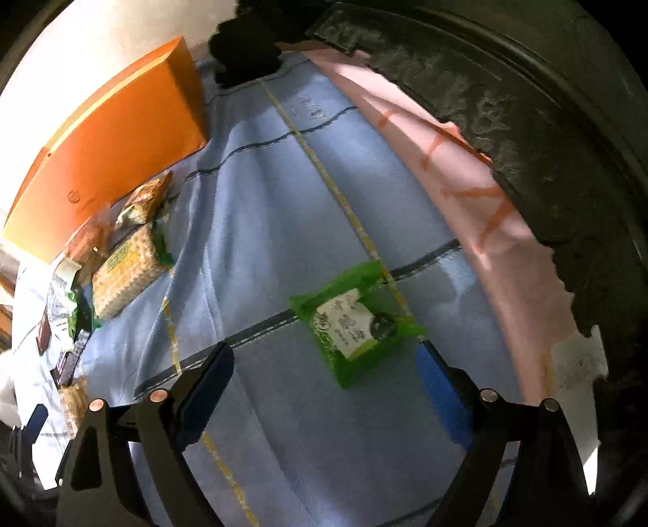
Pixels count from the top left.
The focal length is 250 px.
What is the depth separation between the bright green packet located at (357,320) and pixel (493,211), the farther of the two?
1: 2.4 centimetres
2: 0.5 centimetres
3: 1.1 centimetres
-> 1
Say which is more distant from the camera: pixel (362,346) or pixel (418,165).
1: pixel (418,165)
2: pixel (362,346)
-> 1
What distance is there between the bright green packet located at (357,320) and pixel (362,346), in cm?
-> 1.4 centimetres
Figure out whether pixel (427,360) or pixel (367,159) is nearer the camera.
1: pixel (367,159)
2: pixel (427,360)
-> 2
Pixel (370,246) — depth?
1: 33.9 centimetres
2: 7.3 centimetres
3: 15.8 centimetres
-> 3
